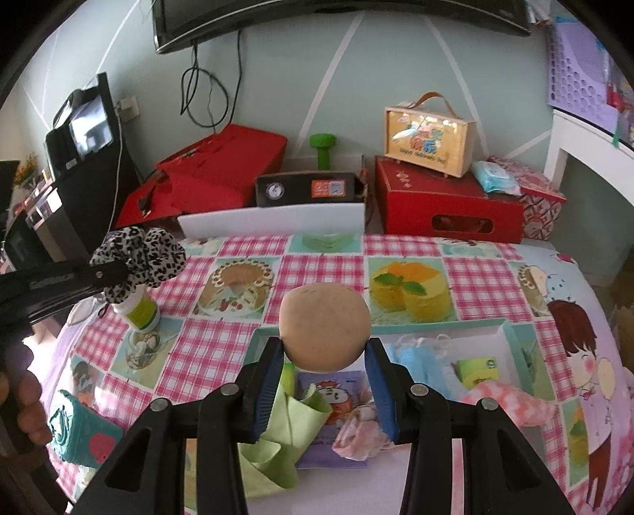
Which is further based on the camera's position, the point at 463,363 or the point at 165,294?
the point at 165,294

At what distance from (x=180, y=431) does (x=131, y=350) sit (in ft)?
1.052

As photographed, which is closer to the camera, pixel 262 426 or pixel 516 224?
pixel 262 426

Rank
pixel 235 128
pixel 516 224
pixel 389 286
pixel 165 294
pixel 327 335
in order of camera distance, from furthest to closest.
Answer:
pixel 235 128, pixel 516 224, pixel 165 294, pixel 389 286, pixel 327 335

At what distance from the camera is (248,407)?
2.77 inches

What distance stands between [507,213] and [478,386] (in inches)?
16.79

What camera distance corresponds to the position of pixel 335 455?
0.160 m

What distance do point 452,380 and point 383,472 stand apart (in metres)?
0.102

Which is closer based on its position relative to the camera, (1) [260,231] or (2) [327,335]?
(2) [327,335]

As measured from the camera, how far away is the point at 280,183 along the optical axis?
15.85 inches

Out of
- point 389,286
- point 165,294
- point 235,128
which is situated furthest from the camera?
point 235,128

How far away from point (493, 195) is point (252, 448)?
0.584 metres

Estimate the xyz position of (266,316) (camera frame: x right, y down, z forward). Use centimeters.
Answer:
(-6.7, 4.6, 29.6)

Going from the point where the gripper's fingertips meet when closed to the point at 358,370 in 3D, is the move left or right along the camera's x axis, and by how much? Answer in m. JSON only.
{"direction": "right", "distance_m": 0.037}

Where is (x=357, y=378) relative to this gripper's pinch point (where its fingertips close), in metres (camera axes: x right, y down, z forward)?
(0.034, 0.060, 0.093)

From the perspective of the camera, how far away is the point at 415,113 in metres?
0.406

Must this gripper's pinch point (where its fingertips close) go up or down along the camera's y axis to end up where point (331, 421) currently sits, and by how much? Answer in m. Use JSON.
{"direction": "down", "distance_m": 0.086}

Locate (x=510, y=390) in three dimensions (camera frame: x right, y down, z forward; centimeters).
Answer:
(14.6, 8.6, 13.2)

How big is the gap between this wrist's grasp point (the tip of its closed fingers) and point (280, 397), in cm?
8.6

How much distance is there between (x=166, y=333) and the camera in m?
0.291

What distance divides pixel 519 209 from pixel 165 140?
1.031m

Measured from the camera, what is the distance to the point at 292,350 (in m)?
0.112

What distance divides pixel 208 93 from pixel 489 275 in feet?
2.669

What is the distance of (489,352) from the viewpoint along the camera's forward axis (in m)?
0.220

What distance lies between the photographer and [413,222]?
43.3cm

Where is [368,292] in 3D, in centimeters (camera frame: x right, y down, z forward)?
(6.0, 1.7, 30.6)

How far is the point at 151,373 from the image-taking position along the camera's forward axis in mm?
244
